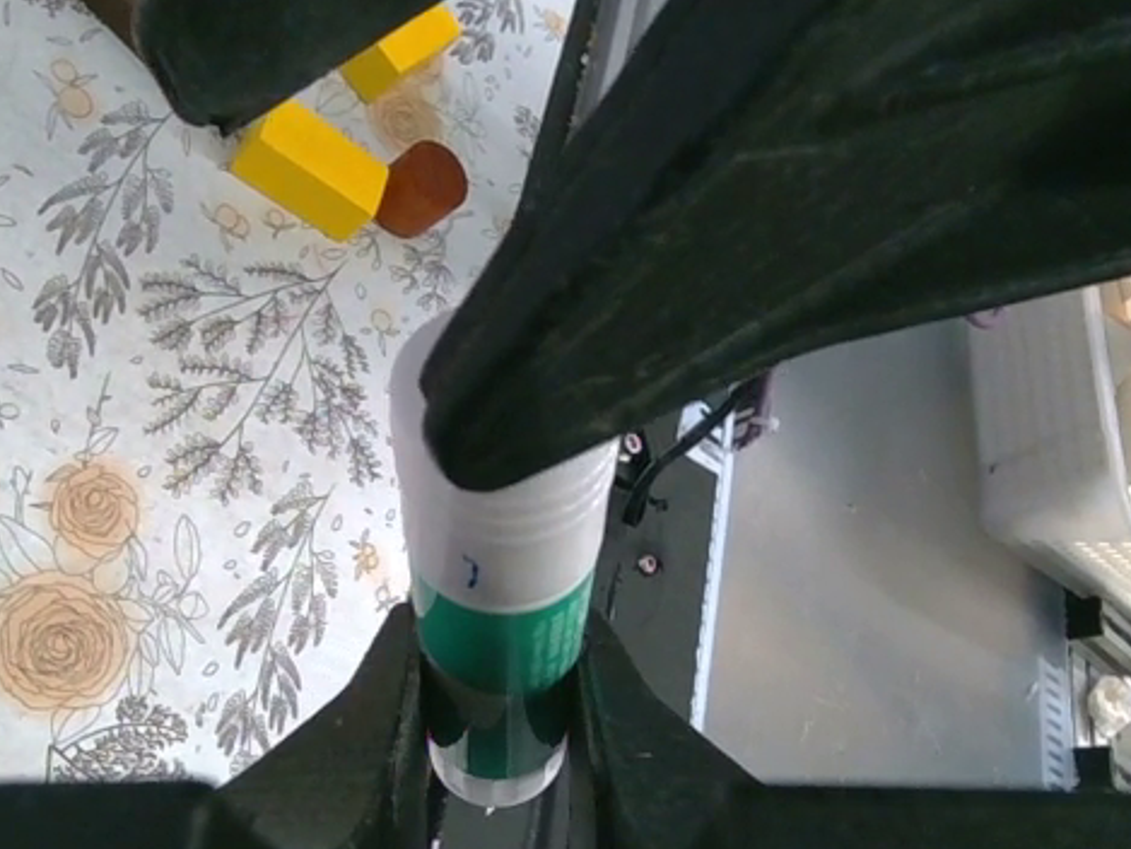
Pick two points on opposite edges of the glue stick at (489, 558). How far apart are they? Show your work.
Physical size ~ 1.8 cm
Endpoints: (412, 567), (599, 546)
Size in the image = sqrt((599 - 412)**2 + (567 - 546)**2) = 188 px
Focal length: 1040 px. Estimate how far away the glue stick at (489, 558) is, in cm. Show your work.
Depth = focal length * physical size / size in the image = 1040 * 1.8 / 188 = 10.0 cm
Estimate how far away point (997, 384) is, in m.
0.705
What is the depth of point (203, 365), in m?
0.351
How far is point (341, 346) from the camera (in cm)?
39.1
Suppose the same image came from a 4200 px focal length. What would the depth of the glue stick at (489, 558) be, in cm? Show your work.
Depth = focal length * physical size / size in the image = 4200 * 1.8 / 188 = 40.2 cm
